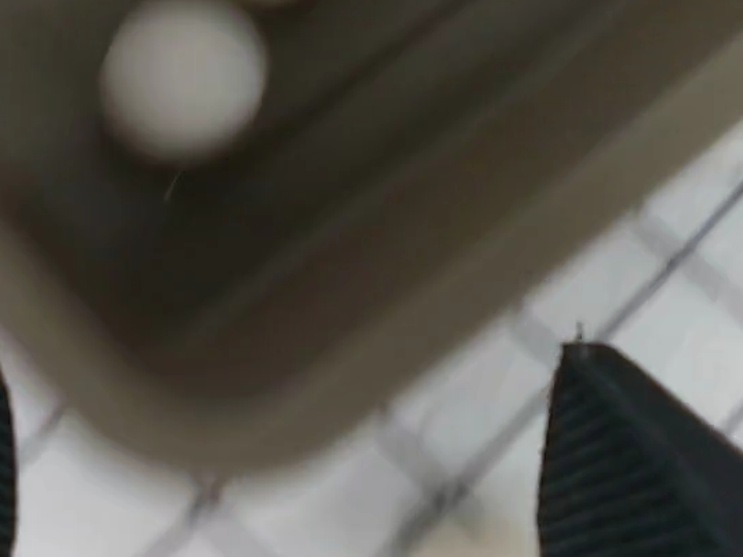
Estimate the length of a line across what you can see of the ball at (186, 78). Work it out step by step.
Real span ≈ 4.0 cm
Edge pixels: (111, 44), (256, 111)
Span in the image = sqrt((256 - 111)^2 + (111 - 44)^2) = 160 px
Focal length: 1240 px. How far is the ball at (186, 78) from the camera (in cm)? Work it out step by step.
Distance from the camera = focal length * real span / span in the image = 1240 * 4.0 / 160 = 31.0 cm
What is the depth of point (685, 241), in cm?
33.6
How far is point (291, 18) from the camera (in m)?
0.338
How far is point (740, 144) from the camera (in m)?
0.355
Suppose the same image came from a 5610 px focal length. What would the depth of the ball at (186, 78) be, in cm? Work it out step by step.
Distance from the camera = focal length * real span / span in the image = 5610 * 4.0 / 160 = 140.2 cm
